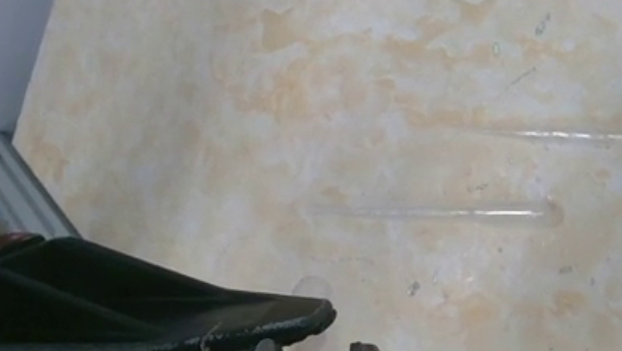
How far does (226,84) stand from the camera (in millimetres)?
496

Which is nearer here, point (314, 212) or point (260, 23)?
point (314, 212)

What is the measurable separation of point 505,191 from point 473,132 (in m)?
0.036

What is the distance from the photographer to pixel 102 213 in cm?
59.6

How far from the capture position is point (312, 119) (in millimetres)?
432

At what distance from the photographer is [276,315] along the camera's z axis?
152 mm

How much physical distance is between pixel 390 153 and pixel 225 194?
0.145m

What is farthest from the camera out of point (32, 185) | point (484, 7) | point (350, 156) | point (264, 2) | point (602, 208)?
point (32, 185)

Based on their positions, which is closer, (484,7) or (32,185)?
(484,7)

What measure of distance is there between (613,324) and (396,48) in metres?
0.190

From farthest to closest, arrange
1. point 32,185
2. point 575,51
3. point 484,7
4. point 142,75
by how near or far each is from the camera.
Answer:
1. point 32,185
2. point 142,75
3. point 484,7
4. point 575,51

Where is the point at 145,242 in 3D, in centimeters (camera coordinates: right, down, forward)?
(-12.9, 5.3, 54.5)

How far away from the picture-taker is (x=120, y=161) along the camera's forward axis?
1.920ft

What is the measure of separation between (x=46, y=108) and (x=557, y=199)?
1.746ft

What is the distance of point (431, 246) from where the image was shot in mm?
357

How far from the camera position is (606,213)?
0.968 ft

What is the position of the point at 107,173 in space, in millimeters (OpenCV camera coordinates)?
(-172, 0, 597)

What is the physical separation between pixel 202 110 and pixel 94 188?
157mm

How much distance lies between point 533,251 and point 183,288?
0.651 feet

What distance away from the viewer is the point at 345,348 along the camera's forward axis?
0.388 m

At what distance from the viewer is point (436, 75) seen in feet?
1.214

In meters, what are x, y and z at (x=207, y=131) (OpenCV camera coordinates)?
(-0.073, -0.030, 0.505)

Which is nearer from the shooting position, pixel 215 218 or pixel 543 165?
pixel 543 165
